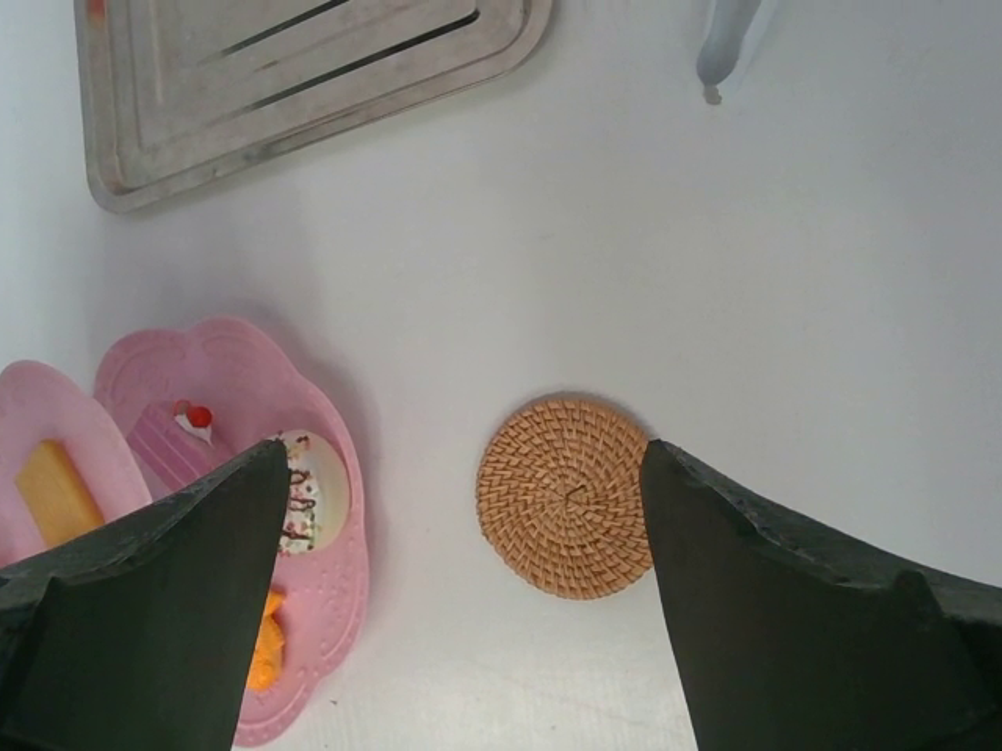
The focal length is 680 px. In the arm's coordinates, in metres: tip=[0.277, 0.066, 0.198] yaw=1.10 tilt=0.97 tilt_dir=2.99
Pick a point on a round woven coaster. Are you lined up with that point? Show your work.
Round woven coaster: pixel (561, 465)
Going straight down, the gripper lands at: (635, 415)
Gap right in the image ≈ -0.036 m
Gap up in the image ≈ -0.025 m
Image right, in the arm's axes = (cos(yaw), sin(yaw)) = (cos(1.10), sin(1.10)) = (0.454, 0.891)
Image up, in the arm's axes = (-sin(yaw), cos(yaw)) = (-0.891, 0.454)
Move = gap right · image right + gap up · image up = -0.036 · (0.454, 0.891) + (-0.025) · (-0.891, 0.454) = (0.006, -0.043) m
Target = tip + move = (0.277, 0.066) + (0.006, -0.043) = (0.283, 0.023) m
Distance to move = √(0.006² + (-0.043)²) = 0.043 m
Lined up (within 0.02 m)? 0.043 ≥ 0.02, so no
